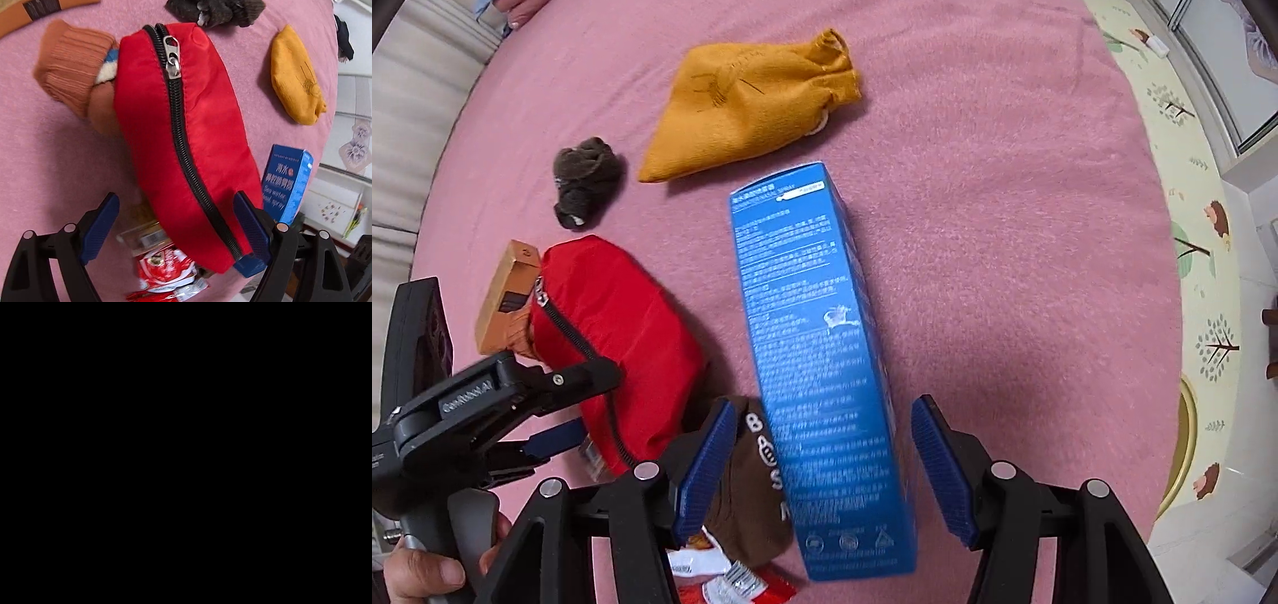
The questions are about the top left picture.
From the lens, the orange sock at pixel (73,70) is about seven centimetres away.
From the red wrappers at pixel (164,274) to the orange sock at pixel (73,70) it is seventeen centimetres.
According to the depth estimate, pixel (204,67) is nine centimetres from the camera.
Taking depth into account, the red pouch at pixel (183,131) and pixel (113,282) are seventeen centimetres apart.
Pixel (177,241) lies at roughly eleven centimetres from the camera.
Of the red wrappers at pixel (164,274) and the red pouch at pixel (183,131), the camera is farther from the red wrappers.
